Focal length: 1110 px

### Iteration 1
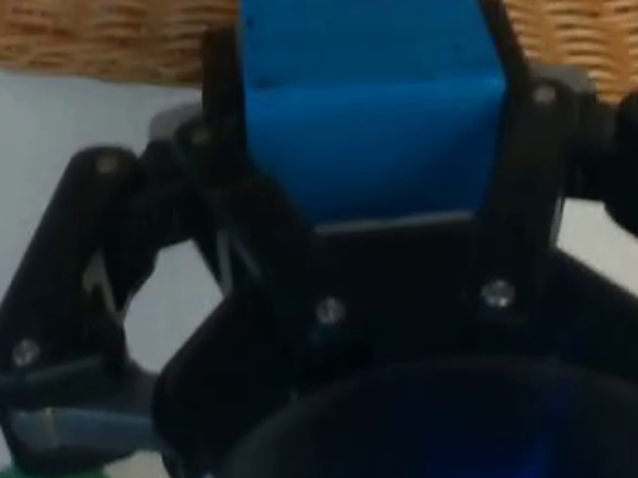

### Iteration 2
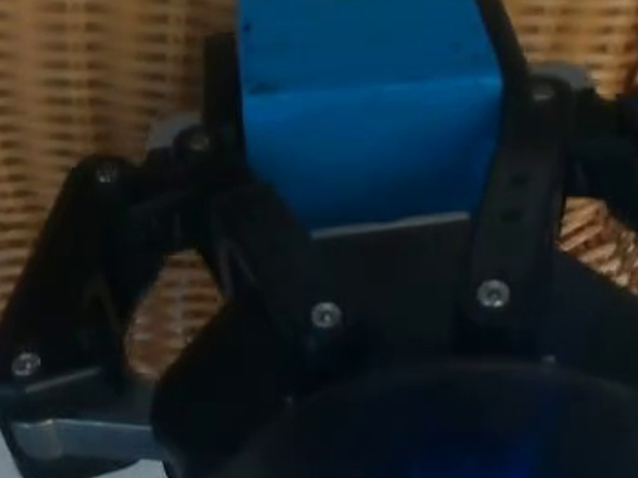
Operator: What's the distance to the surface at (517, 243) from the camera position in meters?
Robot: Roughly 0.146m
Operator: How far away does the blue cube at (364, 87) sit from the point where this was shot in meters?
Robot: Roughly 0.181m
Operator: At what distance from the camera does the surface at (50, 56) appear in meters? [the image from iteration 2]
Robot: Roughly 0.291m
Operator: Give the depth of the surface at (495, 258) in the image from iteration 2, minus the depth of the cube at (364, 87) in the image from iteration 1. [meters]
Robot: -0.038m
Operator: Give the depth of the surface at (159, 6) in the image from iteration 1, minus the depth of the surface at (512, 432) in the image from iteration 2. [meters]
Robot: 0.225m
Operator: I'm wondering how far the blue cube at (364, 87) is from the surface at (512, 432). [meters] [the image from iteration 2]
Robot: Roughly 0.079m
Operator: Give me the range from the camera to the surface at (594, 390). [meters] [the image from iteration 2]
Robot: Roughly 0.124m
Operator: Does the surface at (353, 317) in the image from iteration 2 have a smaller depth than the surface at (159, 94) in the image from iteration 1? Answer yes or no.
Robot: Yes
